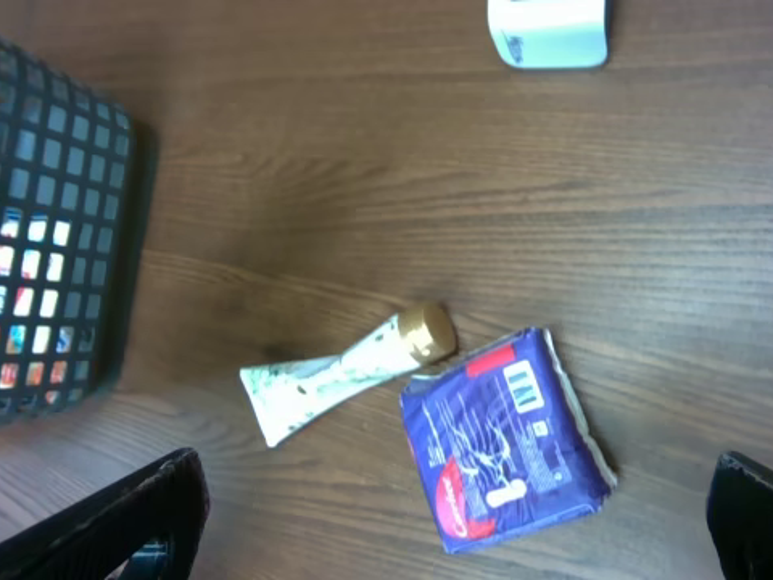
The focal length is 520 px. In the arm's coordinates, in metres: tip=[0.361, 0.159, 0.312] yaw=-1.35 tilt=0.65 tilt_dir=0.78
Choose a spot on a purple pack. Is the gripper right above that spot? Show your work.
Purple pack: pixel (517, 476)
Where the gripper would land: (615, 378)
Gap right in the image: about -0.059 m
Gap up in the image: about -0.064 m
Image right, in the arm's axes = (cos(yaw), sin(yaw)) = (cos(-1.35), sin(-1.35)) = (0.219, -0.976)
Image up, in the arm's axes = (-sin(yaw), cos(yaw)) = (0.976, 0.219)
Move = gap right * image right + gap up * image up = -0.059 * (0.219, -0.976) + (-0.064) * (0.976, 0.219) = (-0.075, 0.044) m
Goal = tip + move = (0.361, 0.159) + (-0.075, 0.044) = (0.286, 0.203) m
Length of the move = sqrt((-0.075)^2 + 0.044^2) = 0.087 m
Lined up (within 0.02 m)? 0.087 >= 0.02, so no
